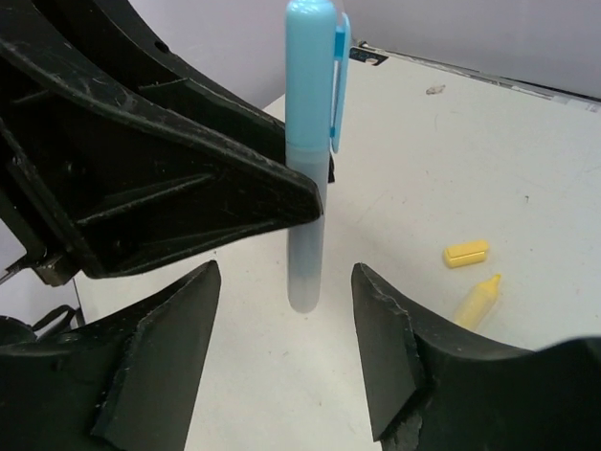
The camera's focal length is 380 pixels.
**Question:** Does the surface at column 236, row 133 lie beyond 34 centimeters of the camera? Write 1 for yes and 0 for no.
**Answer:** 0

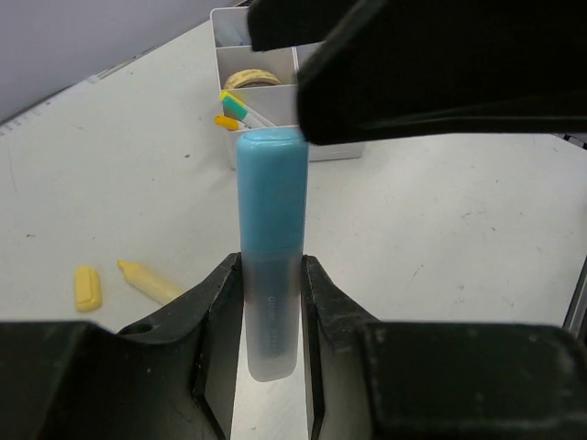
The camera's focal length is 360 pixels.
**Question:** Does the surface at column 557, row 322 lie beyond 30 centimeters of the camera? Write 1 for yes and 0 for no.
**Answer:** 1

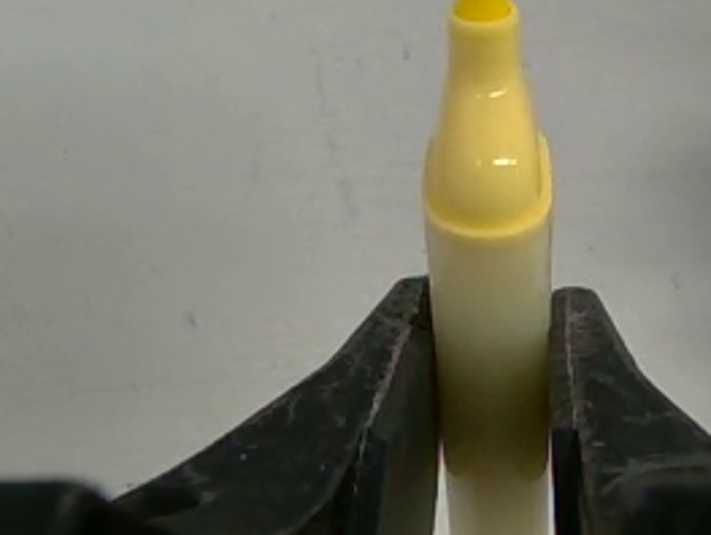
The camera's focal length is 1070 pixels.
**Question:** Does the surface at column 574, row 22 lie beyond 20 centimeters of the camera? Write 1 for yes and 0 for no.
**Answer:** 1

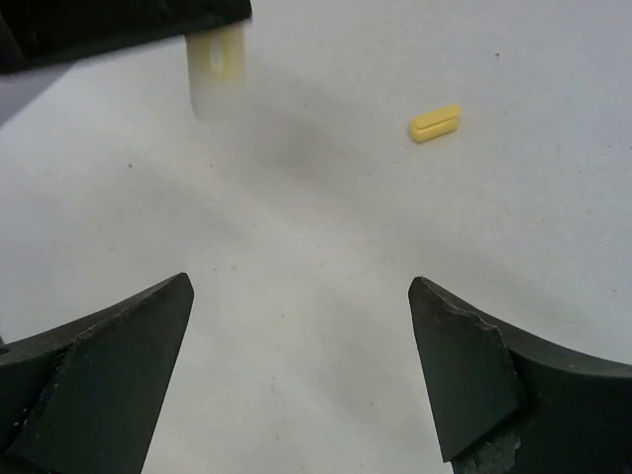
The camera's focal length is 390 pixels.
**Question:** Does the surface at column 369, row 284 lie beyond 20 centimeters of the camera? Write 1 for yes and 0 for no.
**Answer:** 1

